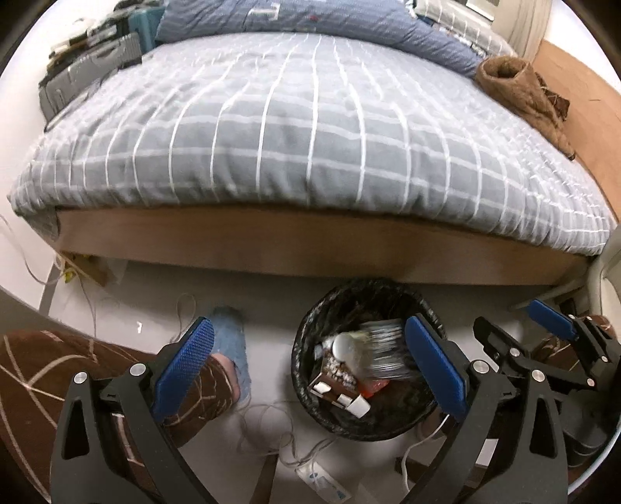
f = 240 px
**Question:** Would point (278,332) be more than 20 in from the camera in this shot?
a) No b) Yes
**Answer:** b) Yes

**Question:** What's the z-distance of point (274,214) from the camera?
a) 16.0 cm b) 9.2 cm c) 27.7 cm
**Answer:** c) 27.7 cm

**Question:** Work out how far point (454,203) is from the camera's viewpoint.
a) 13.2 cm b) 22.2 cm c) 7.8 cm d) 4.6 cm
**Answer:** b) 22.2 cm

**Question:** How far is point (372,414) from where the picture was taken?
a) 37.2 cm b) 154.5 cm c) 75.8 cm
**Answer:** a) 37.2 cm

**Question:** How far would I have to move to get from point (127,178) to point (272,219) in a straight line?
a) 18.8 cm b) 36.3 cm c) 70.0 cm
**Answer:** a) 18.8 cm

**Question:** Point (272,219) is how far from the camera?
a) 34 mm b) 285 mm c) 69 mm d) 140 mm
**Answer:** b) 285 mm

